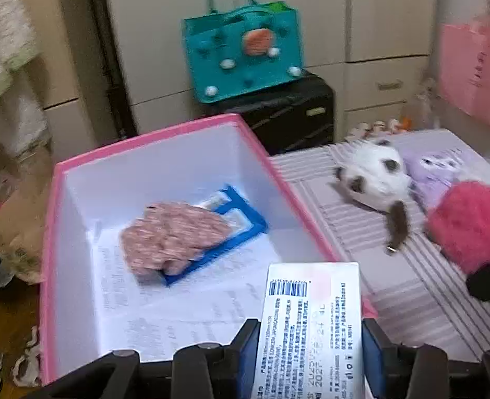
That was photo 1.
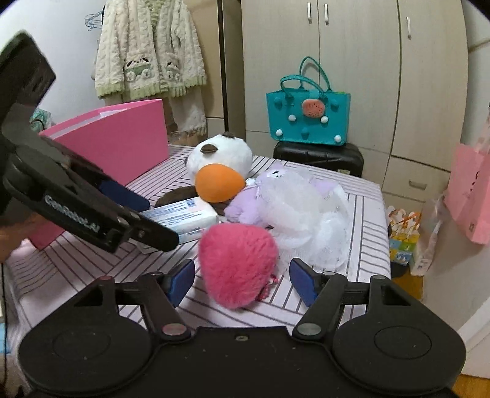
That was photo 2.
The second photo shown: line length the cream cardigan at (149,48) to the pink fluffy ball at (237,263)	1.101 m
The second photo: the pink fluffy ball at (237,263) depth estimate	0.130 m
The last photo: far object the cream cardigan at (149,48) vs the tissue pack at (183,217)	The cream cardigan
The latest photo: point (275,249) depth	0.143 m
